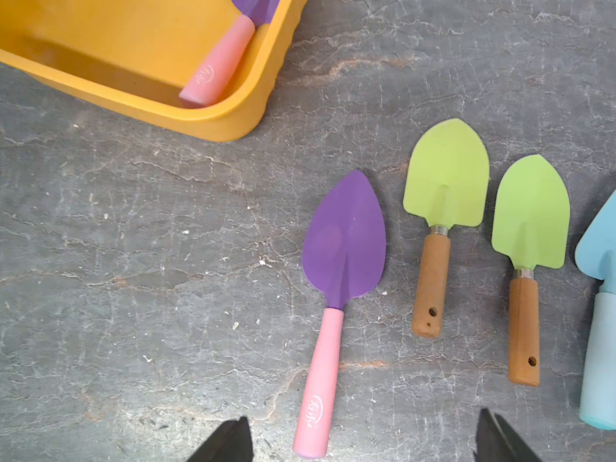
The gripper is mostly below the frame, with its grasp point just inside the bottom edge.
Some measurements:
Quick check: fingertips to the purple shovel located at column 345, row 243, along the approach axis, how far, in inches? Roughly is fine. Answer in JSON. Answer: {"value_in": 8}
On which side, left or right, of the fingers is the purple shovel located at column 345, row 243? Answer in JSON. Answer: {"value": "left"}
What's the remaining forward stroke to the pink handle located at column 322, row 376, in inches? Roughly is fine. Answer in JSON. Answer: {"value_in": 5}
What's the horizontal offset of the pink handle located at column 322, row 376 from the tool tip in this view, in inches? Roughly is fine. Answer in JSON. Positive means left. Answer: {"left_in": 1}
